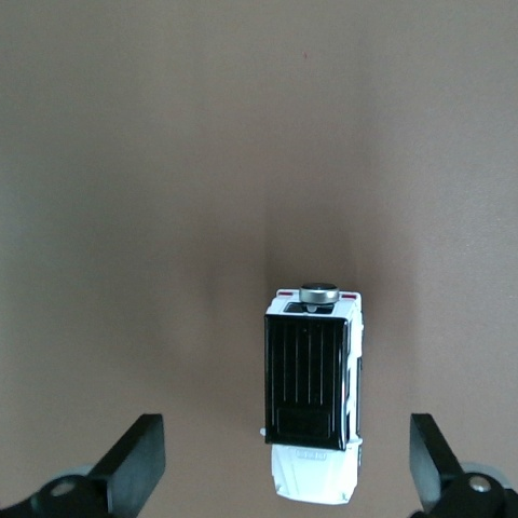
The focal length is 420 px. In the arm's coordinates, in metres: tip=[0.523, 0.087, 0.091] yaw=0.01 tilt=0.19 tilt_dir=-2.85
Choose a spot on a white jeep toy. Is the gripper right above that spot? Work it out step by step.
White jeep toy: at (314, 323)
Spot straight below the gripper: (310, 373)
Gap right in the image ≈ 0.002 m
Gap up in the image ≈ 0.027 m
Image right, in the arm's axes = (cos(yaw), sin(yaw)) = (cos(0.01), sin(0.01)) = (1.000, 0.010)
Image up, in the arm's axes = (-sin(yaw), cos(yaw)) = (-0.010, 1.000)
Move = gap right × image right + gap up × image up = 0.002 × (1.000, 0.010) + 0.027 × (-0.010, 1.000) = (0.002, 0.027) m
New position = tip + move = (0.523, 0.087) + (0.002, 0.027) = (0.525, 0.114) m
Length of the move = √(0.002² + 0.027²) = 0.027 m
Lined up (within 0.02 m)? 0.027 ≥ 0.02, so no
